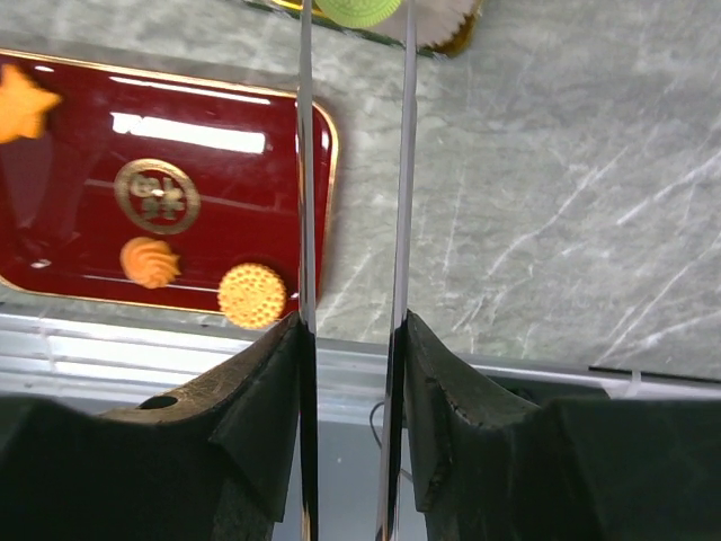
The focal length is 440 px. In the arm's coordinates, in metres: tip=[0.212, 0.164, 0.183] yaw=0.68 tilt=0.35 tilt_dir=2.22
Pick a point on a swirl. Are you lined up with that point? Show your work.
Swirl: pixel (149, 262)
Going straight down, the gripper lands at: (361, 166)
Error right in the image ≈ -0.155 m
Error up in the image ≈ -0.064 m
Image right, in the arm's axes = (cos(yaw), sin(yaw)) = (cos(0.68), sin(0.68)) = (0.778, 0.629)
Image up, in the arm's axes = (-sin(yaw), cos(yaw)) = (-0.629, 0.778)
Move = error right · image right + error up · image up = -0.155 · (0.778, 0.629) + (-0.064) · (-0.629, 0.778) = (-0.080, -0.147) m
Target = tip + move = (0.212, 0.164) + (-0.080, -0.147) = (0.132, 0.017) m
Distance to move = √((-0.080)² + (-0.147)²) = 0.167 m
Lined up (within 0.02 m)? 0.167 ≥ 0.02, so no
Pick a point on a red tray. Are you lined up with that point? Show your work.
Red tray: pixel (214, 141)
Going straight down, the gripper lands at: (361, 166)
Error right in the image ≈ -0.095 m
Error up in the image ≈ 0.020 m
Image right, in the arm's axes = (cos(yaw), sin(yaw)) = (cos(0.68), sin(0.68)) = (0.778, 0.629)
Image up, in the arm's axes = (-sin(yaw), cos(yaw)) = (-0.629, 0.778)
Move = error right · image right + error up · image up = -0.095 · (0.778, 0.629) + 0.020 · (-0.629, 0.778) = (-0.086, -0.044) m
Target = tip + move = (0.212, 0.164) + (-0.086, -0.044) = (0.126, 0.120) m
Distance to move = √((-0.086)² + (-0.044)²) = 0.097 m
Lined up (within 0.02 m)? 0.097 ≥ 0.02, so no
